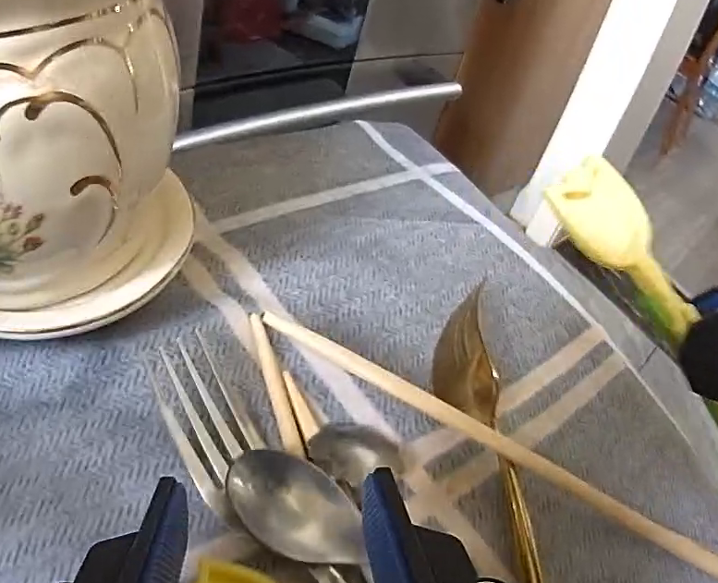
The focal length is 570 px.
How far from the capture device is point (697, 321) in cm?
10.5

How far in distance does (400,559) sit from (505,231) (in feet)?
0.656

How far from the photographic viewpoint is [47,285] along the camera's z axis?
137 millimetres

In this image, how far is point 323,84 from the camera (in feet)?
1.871

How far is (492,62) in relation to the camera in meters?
0.756

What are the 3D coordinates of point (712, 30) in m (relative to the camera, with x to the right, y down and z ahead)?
(1.287, -0.951, 1.588)

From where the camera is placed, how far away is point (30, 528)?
11.8 cm

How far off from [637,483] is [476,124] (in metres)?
0.748

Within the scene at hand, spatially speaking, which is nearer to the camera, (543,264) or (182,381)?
(182,381)

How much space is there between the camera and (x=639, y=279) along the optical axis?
0.114 meters

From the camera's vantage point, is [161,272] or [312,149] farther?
[312,149]

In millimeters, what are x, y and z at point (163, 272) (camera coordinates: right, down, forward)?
(-58, -6, 163)

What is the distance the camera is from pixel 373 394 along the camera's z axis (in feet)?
0.592

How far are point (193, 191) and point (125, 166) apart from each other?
104 millimetres

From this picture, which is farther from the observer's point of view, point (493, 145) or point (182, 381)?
point (493, 145)

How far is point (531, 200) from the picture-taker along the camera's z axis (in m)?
1.191

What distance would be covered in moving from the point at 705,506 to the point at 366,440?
0.472ft
